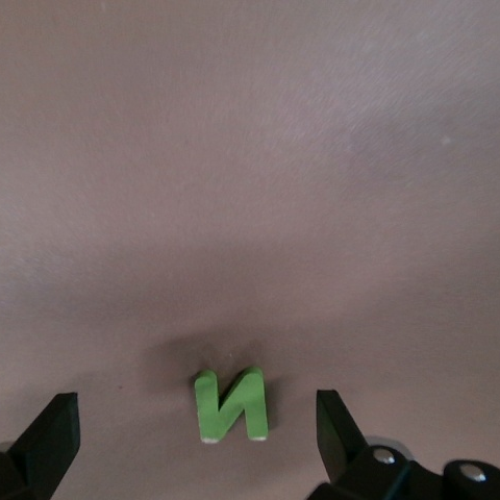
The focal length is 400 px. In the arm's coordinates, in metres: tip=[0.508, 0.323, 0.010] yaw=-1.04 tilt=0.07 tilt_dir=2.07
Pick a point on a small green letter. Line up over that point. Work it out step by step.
Small green letter: pixel (246, 396)
Spot straight below the gripper: (199, 390)
Error right in the picture ~ 0.020 m
Error up in the picture ~ -0.004 m
Picture right, in the arm's axes = (cos(yaw), sin(yaw)) = (cos(-1.04), sin(-1.04)) = (0.506, -0.862)
Picture up, in the arm's axes = (-sin(yaw), cos(yaw)) = (0.862, 0.506)
Move = error right * picture right + error up * picture up = 0.020 * (0.506, -0.862) + (-0.004) * (0.862, 0.506) = (0.007, -0.019) m
Target = tip + move = (0.508, 0.323) + (0.007, -0.019) = (0.515, 0.304) m
Distance to move = sqrt(0.007**2 + (-0.019)**2) = 0.02025 m
Already lined up (within 0.02 m)? 0.02025 >= 0.02, so no
